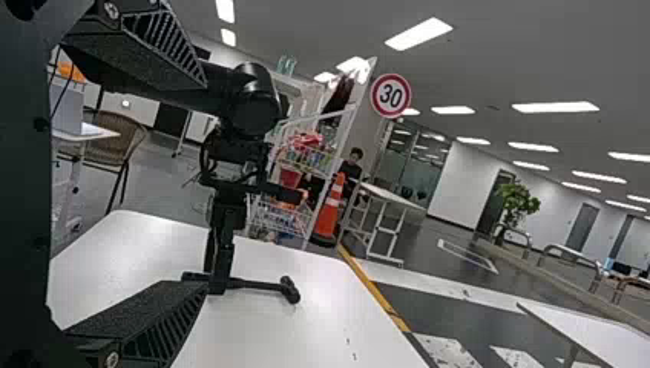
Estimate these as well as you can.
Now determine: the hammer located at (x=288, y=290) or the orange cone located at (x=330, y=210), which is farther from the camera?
orange cone

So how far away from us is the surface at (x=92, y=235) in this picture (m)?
0.6

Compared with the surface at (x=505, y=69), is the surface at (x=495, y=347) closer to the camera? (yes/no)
yes

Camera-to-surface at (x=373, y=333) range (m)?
0.6

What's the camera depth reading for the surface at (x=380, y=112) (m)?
3.4

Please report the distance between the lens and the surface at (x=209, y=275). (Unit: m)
0.6

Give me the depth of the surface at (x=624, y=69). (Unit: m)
3.2

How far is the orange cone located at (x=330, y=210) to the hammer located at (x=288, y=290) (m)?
3.0

